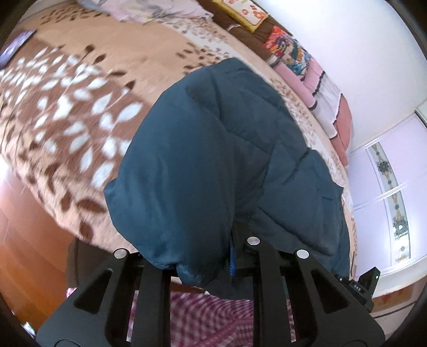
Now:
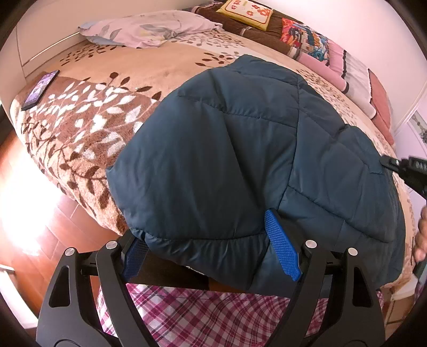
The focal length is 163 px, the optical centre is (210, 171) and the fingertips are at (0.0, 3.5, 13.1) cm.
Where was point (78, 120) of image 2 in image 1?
[42, 99]
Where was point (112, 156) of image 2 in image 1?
[74, 153]
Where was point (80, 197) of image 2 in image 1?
[39, 194]
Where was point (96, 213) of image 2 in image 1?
[57, 214]
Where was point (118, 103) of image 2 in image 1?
[88, 86]
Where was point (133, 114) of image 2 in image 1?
[101, 103]
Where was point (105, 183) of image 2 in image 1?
[66, 184]
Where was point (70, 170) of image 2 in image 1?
[29, 162]
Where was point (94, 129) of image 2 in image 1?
[57, 115]
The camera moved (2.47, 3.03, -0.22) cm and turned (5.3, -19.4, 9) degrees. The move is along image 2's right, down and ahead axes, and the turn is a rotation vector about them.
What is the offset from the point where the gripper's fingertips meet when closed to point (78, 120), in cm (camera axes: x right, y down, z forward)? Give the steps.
In image 1: (42, 99)
Lens distortion: too large to triangulate
Estimated depth: about 18.0 cm
Right of the camera: about -20.3 cm
Down from the camera: about -7.7 cm
Offset = (right, down, depth) - fingertips = (-20.3, -7.7, 18.0) - (0.0, 3.5, 13.1) = (-20.3, -11.2, 4.9) cm
Would closing now pinch that exact spot? no
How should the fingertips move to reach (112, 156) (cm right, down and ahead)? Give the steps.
In image 1: (74, 153)
Lens distortion: too large to triangulate
Estimated depth: about 16.9 cm
Right of the camera: about -11.8 cm
Down from the camera: about -1.8 cm
Offset = (right, down, depth) - fingertips = (-11.8, -1.8, 16.9) - (0.0, 3.5, 13.1) = (-11.8, -5.3, 3.8) cm
Would closing now pinch that exact spot? no
